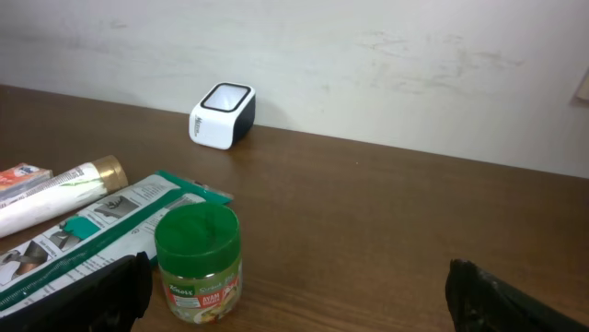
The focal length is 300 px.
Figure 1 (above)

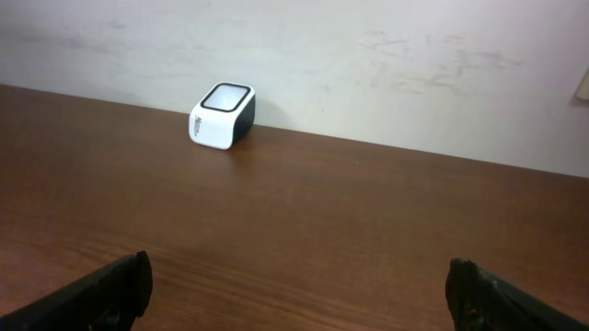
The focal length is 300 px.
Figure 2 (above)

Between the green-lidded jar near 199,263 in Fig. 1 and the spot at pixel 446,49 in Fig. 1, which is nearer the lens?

The green-lidded jar near 199,263 in Fig. 1

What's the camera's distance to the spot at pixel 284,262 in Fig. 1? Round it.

13 inches

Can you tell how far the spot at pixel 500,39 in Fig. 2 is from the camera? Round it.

19 inches

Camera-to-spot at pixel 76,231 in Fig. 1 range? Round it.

12 inches

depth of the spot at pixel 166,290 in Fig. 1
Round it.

9 inches

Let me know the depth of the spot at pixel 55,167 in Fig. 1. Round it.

18 inches

